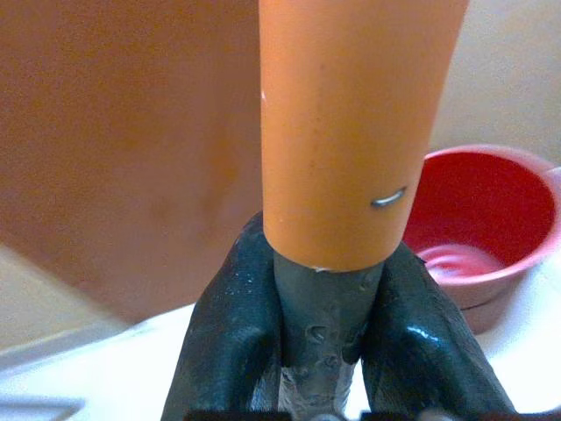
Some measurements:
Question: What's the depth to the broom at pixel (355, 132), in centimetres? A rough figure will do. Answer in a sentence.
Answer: The broom at pixel (355, 132) is at a depth of 5 cm.

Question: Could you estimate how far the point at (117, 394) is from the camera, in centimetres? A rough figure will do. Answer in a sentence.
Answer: The camera is separated from the point at (117, 394) by 86 cm.

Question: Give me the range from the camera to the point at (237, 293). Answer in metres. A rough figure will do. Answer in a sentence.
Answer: The estimated depth of the point at (237, 293) from the camera is 0.06 m.

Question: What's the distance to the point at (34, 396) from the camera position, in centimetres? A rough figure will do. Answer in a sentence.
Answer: Along the camera's viewing axis, the point at (34, 396) is 93 cm out.

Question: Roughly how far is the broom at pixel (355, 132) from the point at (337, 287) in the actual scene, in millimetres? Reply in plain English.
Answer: Straight-line distance, the broom at pixel (355, 132) to the point at (337, 287): 26 mm.

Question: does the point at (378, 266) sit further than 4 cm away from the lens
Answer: yep

